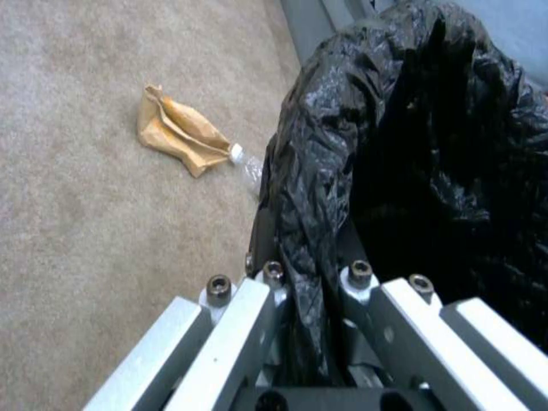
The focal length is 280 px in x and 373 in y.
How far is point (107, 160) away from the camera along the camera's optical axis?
1.538ft

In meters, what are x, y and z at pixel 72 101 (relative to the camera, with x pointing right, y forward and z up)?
(-0.349, 0.478, 0.134)

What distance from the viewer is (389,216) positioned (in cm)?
20.4

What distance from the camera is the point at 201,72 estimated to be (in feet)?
2.39

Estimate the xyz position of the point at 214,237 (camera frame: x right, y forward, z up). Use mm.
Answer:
(-112, 526, -45)

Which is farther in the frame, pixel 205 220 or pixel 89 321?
pixel 205 220

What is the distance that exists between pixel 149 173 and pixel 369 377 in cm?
49.4

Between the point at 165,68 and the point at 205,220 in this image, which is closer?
the point at 205,220

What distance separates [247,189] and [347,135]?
52.1cm

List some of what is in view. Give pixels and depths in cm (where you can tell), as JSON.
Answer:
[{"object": "crumpled tan paper bag", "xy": [177, 135], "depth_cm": 53.7}, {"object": "black bag", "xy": [311, 268], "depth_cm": 9.9}, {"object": "clear bottle", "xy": [248, 169]}]

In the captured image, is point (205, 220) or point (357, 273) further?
point (205, 220)

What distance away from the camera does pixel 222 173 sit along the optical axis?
1.996 feet

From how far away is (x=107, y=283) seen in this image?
15.30 inches

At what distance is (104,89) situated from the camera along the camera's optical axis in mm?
529

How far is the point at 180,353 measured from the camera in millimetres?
75

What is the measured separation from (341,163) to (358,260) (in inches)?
1.26

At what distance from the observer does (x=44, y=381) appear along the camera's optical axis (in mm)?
311

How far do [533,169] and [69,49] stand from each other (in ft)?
2.23
